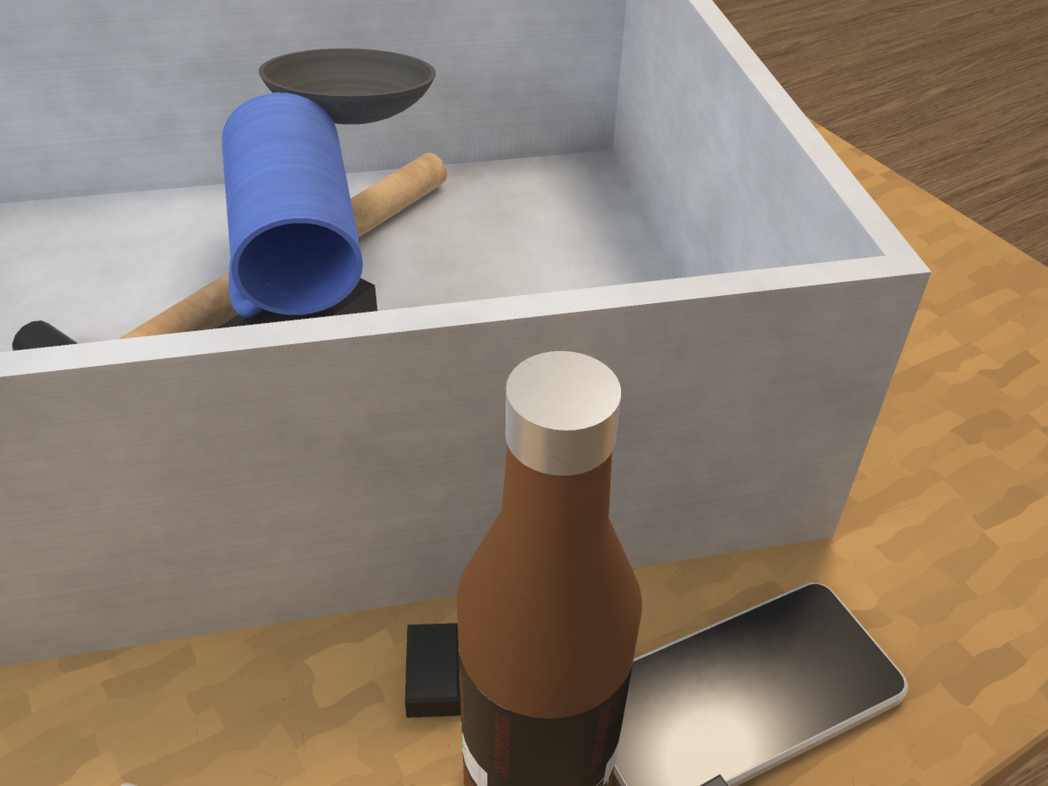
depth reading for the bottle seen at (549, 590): 295mm
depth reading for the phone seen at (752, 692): 451mm
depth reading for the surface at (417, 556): 468mm
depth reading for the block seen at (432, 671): 447mm
